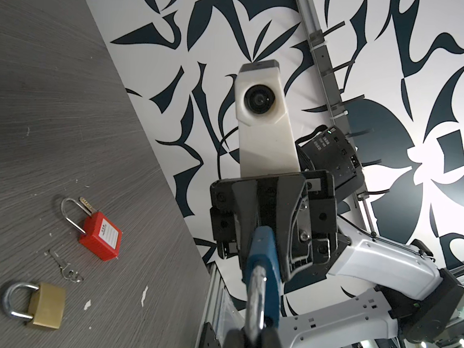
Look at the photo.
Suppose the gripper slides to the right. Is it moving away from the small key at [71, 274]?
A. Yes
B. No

A

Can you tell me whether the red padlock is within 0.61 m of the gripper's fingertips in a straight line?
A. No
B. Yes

B

